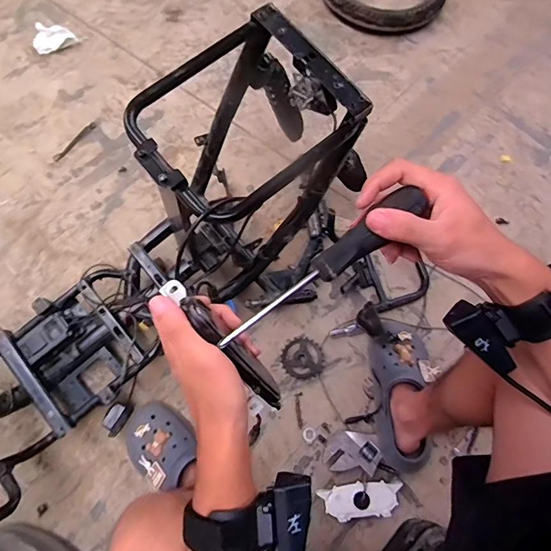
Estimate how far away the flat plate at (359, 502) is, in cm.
75.2
